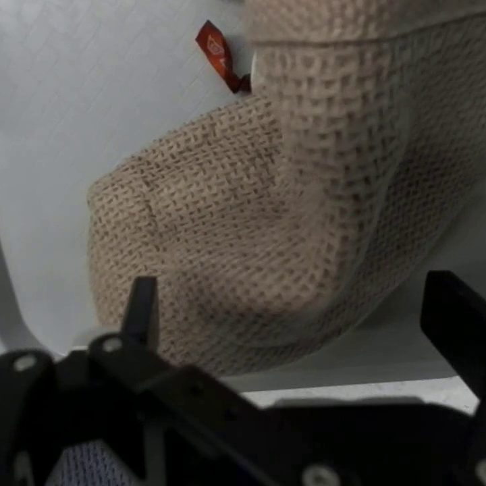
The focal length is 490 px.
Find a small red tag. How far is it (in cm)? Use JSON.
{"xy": [218, 55], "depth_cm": 21.3}
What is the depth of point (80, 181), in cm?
25.6
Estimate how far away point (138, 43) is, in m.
0.231
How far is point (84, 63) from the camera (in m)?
0.236
